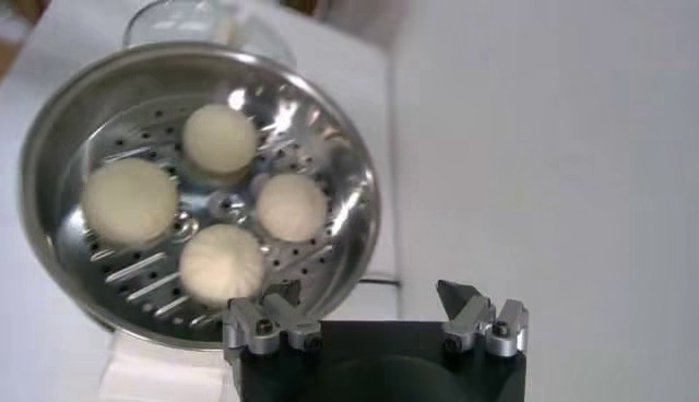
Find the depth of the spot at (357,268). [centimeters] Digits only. 34.4
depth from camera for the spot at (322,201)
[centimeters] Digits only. 39.4
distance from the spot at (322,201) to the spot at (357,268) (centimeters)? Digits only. 8.9
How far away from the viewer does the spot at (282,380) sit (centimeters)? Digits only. 12.9
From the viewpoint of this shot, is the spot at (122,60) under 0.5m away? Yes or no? yes
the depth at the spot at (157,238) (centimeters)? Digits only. 34.0
